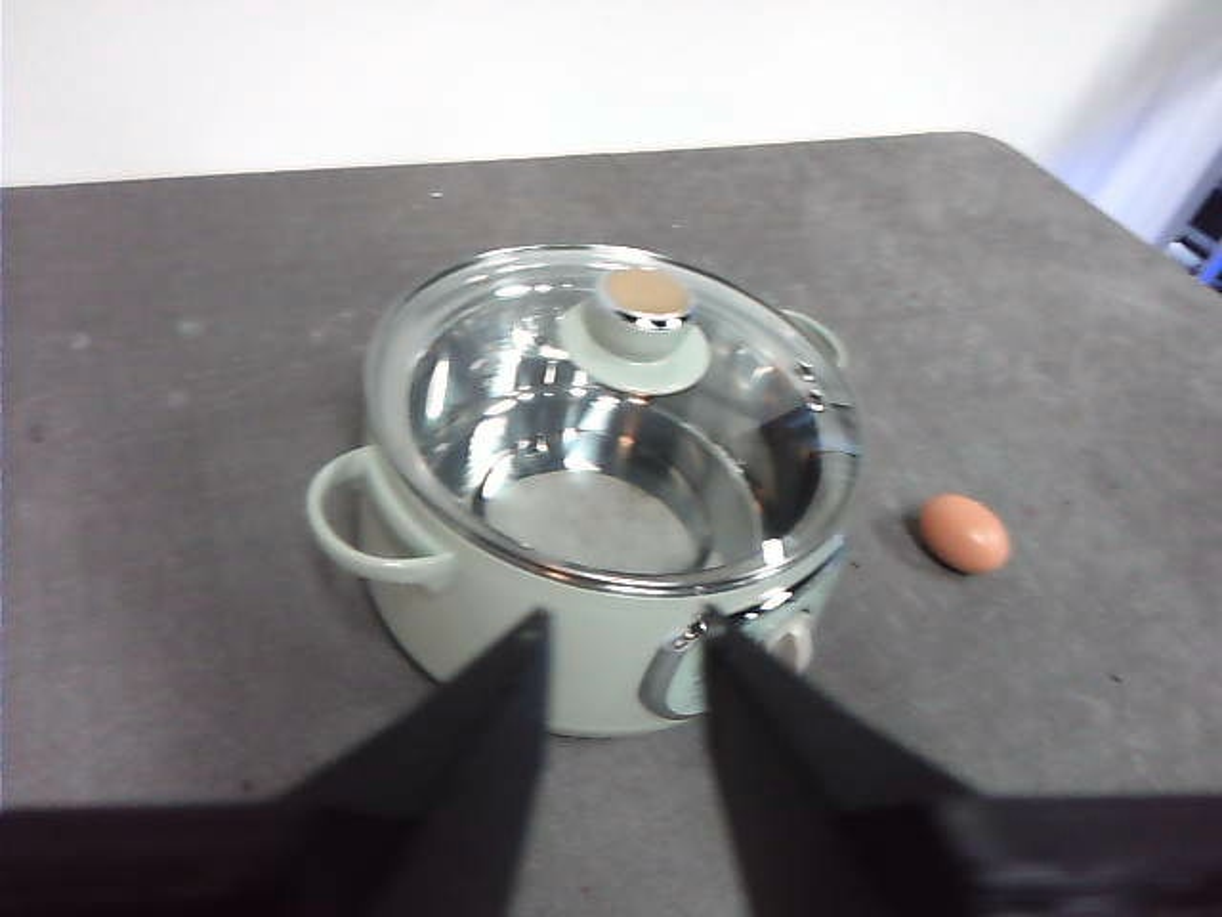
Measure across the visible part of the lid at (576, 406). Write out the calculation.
Actual size: about 22.9 cm
Edge pixels: (377, 335), (845, 502)
Apparent size = sqrt((845 - 377)^2 + (502 - 335)^2) = 497 px
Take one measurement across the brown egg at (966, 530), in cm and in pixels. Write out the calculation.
Actual size: about 4.5 cm
Edge pixels: (949, 566), (980, 502)
Apparent size = sqrt((980 - 949)^2 + (566 - 502)^2) = 71 px
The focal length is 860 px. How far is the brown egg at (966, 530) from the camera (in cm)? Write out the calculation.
Depth = focal length * actual size / apparent size = 860 * 4.5 / 71 = 54.5 cm
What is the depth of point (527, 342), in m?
0.48
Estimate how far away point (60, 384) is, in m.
0.53
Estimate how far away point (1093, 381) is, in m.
0.74
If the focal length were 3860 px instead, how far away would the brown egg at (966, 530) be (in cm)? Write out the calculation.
Depth = focal length * actual size / apparent size = 3860 * 4.5 / 71 = 244.6 cm
